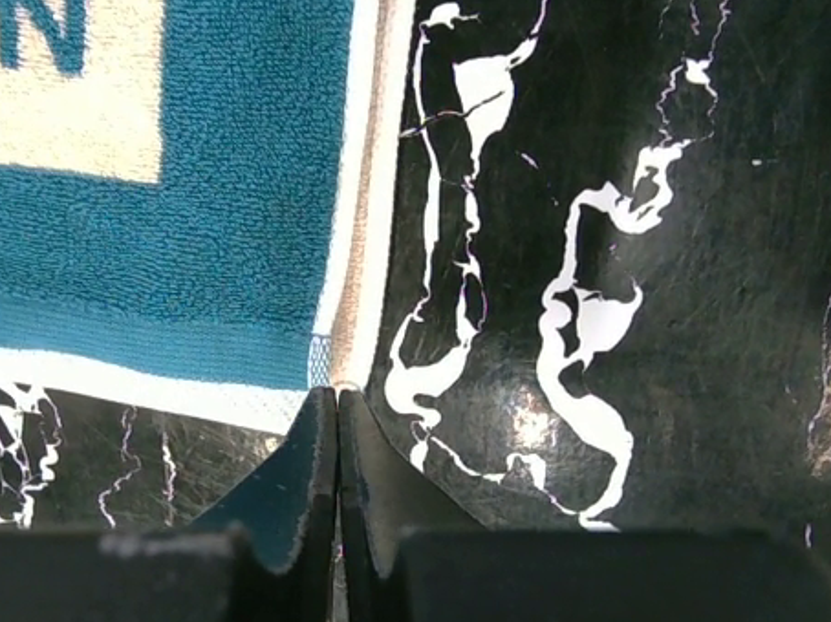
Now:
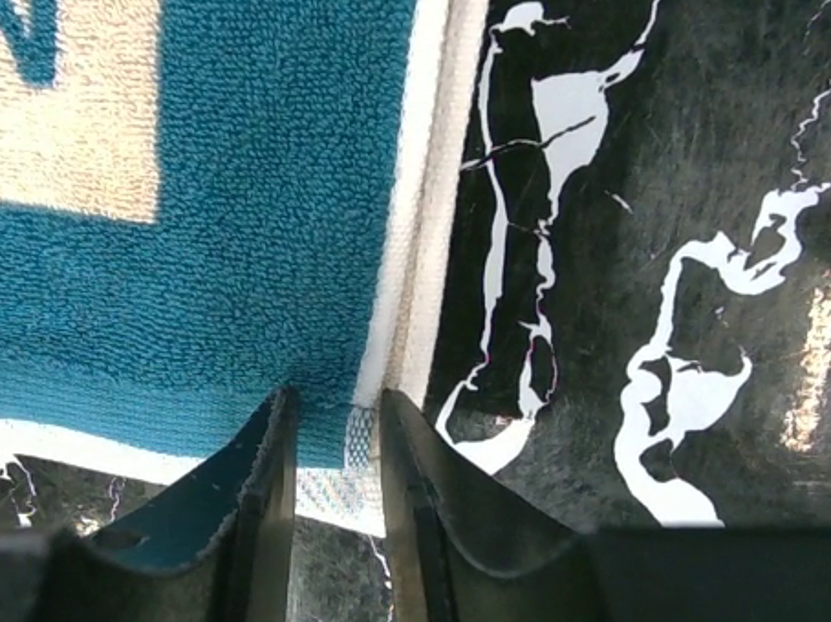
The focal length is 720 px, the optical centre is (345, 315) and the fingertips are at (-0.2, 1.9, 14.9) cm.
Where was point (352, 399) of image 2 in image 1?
[313, 328]
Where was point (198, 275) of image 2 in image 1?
[191, 223]
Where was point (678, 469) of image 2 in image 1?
[590, 386]
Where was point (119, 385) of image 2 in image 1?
[128, 318]
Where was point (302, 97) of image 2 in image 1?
[271, 79]
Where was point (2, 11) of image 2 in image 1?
[44, 18]
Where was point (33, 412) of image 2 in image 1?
[60, 343]
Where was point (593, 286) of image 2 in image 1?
[511, 229]
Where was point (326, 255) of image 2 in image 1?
[290, 203]
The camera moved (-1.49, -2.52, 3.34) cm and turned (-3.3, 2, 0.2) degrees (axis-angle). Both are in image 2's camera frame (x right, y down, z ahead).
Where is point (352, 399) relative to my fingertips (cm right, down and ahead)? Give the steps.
In image 1: (313, 328)
Lens distortion: small
With the camera's turn undone = (313, 328) rotated by (3.3, -2, -0.2) degrees = (288, 287)
Parallax in y = 287 - 399 = -112 px
Pixels from centre = 287 - 315 = -28 px
Depth = (focal length · move down - pixels from centre · move ahead) / parallax = (720 · (-2.52) - (-28) · 3.34) / (-112) = (-1814.4 - (-93.52)) / (-112) = -1720.88 / (-112) = 15.4 cm
Right of the camera = (x - centre x) · depth / focal length = (352 - 345) · 15.4 / 720 = 0.1 cm
Down from the camera = (y - centre y) · depth / focal length = (399 - 315) · 15.4 / 720 = 1.8 cm
Offset = (right, down, depth) - fingertips = (0.1, 1.8, 15.4) - (-0.2, 1.9, 14.9) = (0.3, -0.1, 0.5) cm
Between the fingers? yes
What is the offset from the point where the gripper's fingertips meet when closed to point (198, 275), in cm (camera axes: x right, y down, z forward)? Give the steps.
In image 1: (191, 223)
Lens distortion: small
With the camera's turn undone = (191, 223) rotated by (3.3, -2, -0.2) degrees = (163, 180)
Parallax in y = 180 - 275 = -95 px
Pixels from centre = 180 - 315 = -135 px
Depth = (focal length · move down - pixels from centre · move ahead) / parallax = (720 · (-2.52) - (-135) · 3.34) / (-95) = (-1814.4 - (-450.9)) / (-95) = -1363.5 / (-95) = 14.4 cm
Right of the camera = (x - centre x) · depth / focal length = (198 - 345) · 14.4 / 720 = -2.9 cm
Down from the camera = (y - centre y) · depth / focal length = (275 - 315) · 14.4 / 720 = -0.8 cm
Offset = (right, down, depth) - fingertips = (-2.9, -0.8, 14.4) - (-0.2, 1.9, 14.9) = (-2.7, -2.7, -0.5) cm
Between the fingers? no
